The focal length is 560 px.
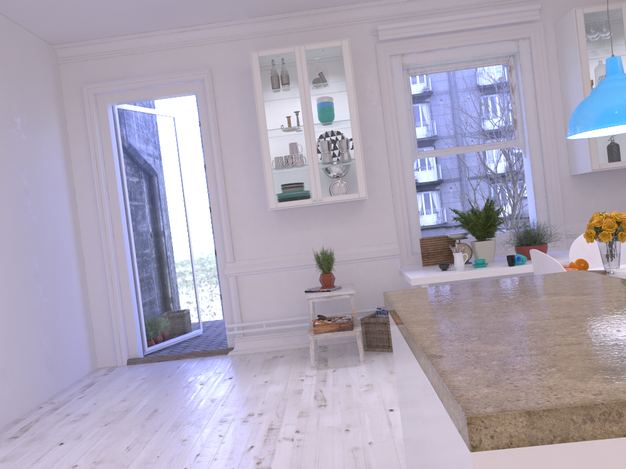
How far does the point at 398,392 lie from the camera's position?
1.69m

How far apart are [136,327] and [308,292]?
1767 millimetres

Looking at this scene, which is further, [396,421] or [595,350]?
[396,421]

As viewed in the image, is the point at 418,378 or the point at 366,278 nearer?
the point at 418,378

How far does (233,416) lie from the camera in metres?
3.32

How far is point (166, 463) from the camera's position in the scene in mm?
2740

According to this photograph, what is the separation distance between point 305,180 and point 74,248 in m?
2.15

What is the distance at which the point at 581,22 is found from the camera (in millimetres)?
4439

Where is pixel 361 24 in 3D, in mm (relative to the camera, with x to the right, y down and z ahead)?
(430, -1848, 4895)

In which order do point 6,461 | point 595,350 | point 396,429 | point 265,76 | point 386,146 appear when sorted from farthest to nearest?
point 386,146 → point 265,76 → point 6,461 → point 396,429 → point 595,350

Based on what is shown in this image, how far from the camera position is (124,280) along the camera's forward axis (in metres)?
5.09

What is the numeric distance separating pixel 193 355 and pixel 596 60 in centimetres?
420

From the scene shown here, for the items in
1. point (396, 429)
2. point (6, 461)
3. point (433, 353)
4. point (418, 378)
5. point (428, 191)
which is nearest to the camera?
point (433, 353)

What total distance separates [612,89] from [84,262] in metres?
4.35

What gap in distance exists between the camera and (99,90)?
498 centimetres

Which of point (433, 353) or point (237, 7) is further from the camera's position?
point (237, 7)

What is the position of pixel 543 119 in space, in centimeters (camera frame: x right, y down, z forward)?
(201, -100, 486)

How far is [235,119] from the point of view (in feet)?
16.3

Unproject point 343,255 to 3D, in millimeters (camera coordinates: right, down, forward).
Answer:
(273, 184, 4938)

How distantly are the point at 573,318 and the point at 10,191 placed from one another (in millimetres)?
3987

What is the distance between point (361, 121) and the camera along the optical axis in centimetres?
492

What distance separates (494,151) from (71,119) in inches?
228

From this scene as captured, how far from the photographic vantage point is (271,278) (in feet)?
16.4
